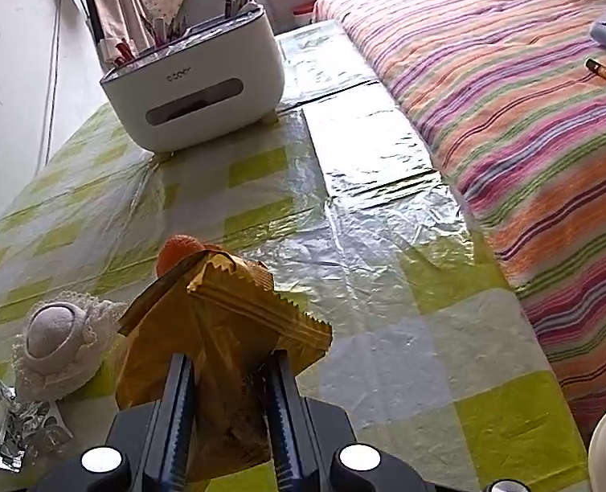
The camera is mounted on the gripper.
Input: what's the real distance the point at column 83, row 429 to the point at column 472, row 112
I need it in inches.
Output: ~15.7 inches
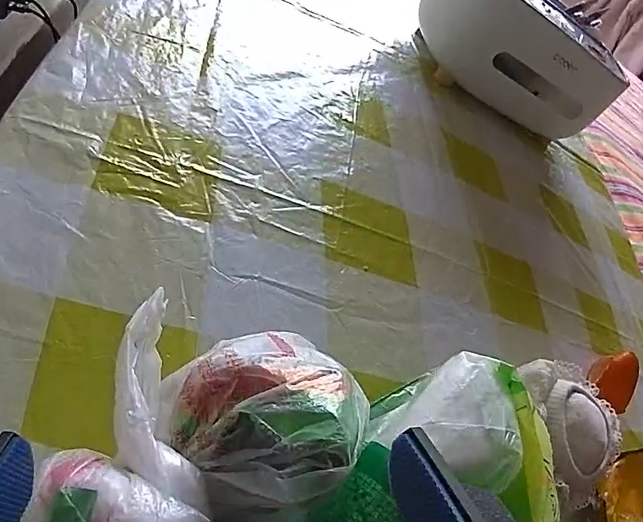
Input: what's the real distance the point at column 196, row 494 to the point at column 420, row 401
I need it in inches.
Output: ~3.2 inches
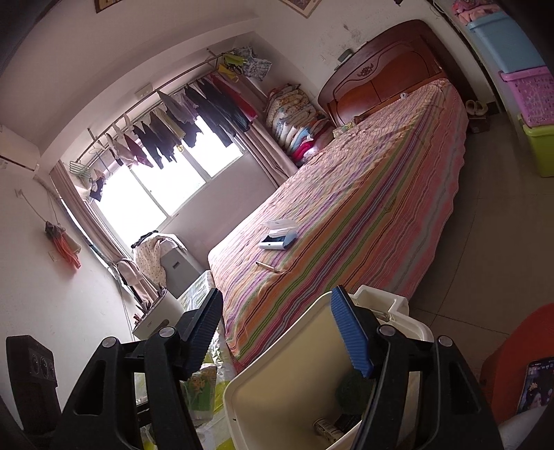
Input: what's the real distance the point at column 142, row 264 to the point at column 302, row 168
I need it in inches.
Output: ~75.0 inches
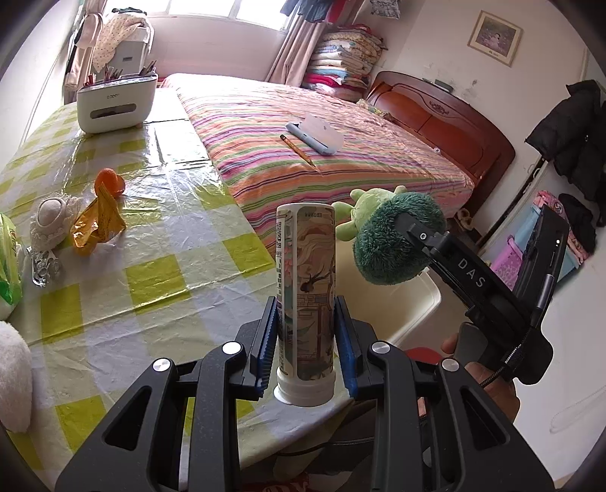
Input: what's the real distance the point at column 486, row 168 to the point at column 258, row 332
I need it in inches.
Output: ~86.4 inches
